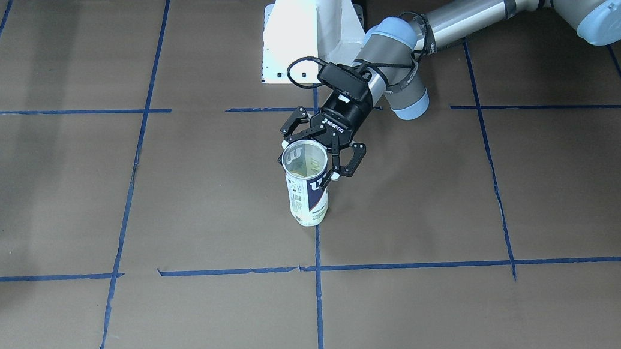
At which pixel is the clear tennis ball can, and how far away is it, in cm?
(305, 161), 76.4 cm
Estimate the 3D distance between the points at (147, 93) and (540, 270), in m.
0.972
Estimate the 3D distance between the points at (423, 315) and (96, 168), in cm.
76.5
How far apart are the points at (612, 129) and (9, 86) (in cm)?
144.7
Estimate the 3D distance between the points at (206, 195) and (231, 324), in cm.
28.6
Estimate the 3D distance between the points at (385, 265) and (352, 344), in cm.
16.8
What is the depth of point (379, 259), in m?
0.846
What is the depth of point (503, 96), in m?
1.034
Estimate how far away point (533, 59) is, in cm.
108.8
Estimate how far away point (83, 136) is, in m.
0.932
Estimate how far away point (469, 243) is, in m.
0.876
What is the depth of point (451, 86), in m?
1.048
